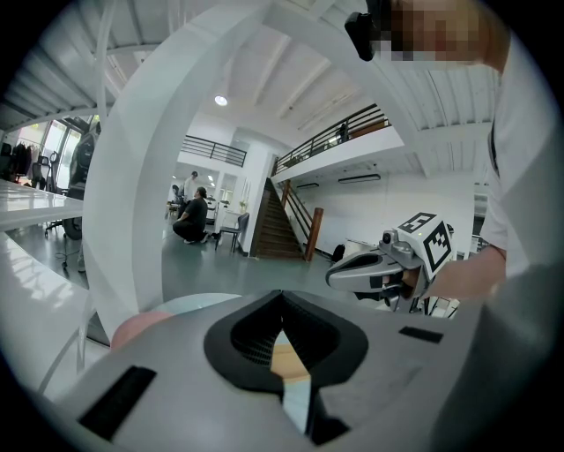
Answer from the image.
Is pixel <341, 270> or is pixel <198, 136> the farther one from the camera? Pixel <198, 136>
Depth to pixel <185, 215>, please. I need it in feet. 7.2 feet
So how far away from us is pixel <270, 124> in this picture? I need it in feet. 16.3 feet
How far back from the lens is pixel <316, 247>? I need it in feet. 13.2 feet
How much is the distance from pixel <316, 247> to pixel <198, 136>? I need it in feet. 19.9 feet
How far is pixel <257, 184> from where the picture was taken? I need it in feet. 8.0 feet
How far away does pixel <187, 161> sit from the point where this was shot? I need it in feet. 13.9 feet
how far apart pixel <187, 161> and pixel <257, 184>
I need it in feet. 13.2 feet
